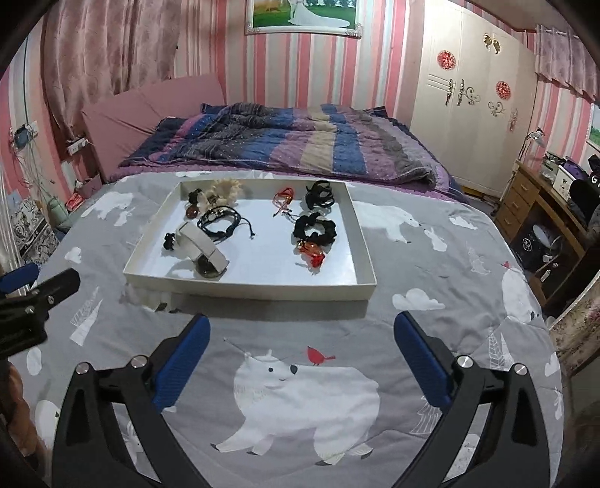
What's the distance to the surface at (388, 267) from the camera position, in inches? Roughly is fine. 13 inches.
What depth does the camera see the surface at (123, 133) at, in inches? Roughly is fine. 45 inches.
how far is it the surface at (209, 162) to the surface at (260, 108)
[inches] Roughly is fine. 31 inches.
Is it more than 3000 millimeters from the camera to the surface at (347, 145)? No.
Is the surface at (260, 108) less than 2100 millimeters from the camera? Yes.
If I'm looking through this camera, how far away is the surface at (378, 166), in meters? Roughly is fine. 1.06 meters.
